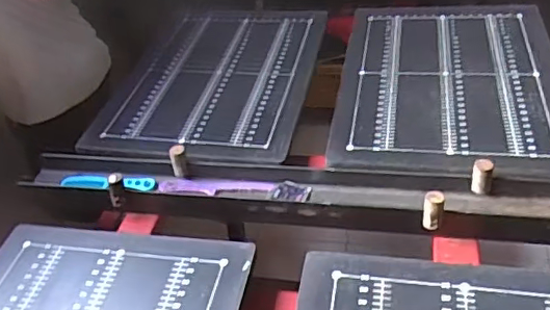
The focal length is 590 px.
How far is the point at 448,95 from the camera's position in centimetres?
114.1

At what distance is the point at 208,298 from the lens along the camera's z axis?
78.6 cm

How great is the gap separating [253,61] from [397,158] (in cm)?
46.1

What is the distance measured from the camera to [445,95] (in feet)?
3.75

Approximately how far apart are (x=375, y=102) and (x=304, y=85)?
16.5 cm

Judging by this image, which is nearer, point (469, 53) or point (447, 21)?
point (469, 53)

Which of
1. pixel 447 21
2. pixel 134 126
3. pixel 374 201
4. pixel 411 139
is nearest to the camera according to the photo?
pixel 374 201

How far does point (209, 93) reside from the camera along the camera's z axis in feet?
4.00

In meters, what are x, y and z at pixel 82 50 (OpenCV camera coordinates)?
(-0.469, -0.255, 1.406)

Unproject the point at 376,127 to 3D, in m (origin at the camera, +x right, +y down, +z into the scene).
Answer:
(0.183, -0.050, 1.073)

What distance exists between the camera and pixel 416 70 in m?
1.24

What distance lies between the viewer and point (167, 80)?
1268mm

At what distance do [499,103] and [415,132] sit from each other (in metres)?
0.18

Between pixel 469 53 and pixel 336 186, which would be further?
pixel 469 53

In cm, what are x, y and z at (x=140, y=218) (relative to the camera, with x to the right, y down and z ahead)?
(-21.9, 10.4, 94.8)

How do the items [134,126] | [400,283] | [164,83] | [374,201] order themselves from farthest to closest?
[164,83], [134,126], [374,201], [400,283]

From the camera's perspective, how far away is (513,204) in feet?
2.93

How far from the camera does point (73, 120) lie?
1.47m

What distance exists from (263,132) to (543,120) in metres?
0.48

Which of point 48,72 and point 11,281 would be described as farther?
point 48,72

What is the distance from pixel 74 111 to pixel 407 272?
1.00 m

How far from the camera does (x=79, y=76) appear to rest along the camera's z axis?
1.42 meters

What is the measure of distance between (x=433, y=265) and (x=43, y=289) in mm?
544
